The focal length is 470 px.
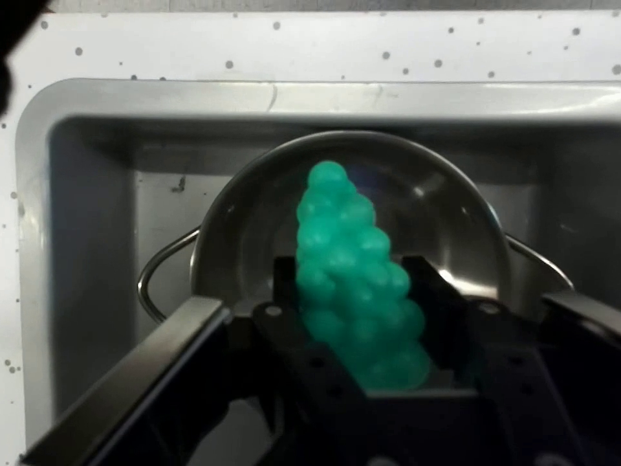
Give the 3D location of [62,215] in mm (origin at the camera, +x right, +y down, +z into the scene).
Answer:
(-107, -8, 196)

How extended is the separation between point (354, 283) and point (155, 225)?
139 mm

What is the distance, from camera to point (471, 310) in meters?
0.130

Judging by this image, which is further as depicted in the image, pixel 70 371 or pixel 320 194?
pixel 70 371

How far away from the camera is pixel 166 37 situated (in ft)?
0.605

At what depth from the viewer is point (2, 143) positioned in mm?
204

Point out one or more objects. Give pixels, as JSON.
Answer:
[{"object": "pot", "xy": [240, 213]}]

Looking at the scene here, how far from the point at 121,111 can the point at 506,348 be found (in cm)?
15.6

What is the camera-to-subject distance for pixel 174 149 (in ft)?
0.787

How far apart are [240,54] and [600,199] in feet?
0.489

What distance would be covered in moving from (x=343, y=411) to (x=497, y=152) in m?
0.173

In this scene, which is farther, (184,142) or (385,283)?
(184,142)

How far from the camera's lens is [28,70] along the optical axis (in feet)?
0.646

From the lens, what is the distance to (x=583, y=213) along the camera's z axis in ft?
0.658

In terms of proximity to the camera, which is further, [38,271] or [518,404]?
[38,271]

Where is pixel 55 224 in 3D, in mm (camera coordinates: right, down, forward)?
(-108, -3, 193)

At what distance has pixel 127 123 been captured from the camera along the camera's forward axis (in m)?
0.192

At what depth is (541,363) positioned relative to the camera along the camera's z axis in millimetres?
101
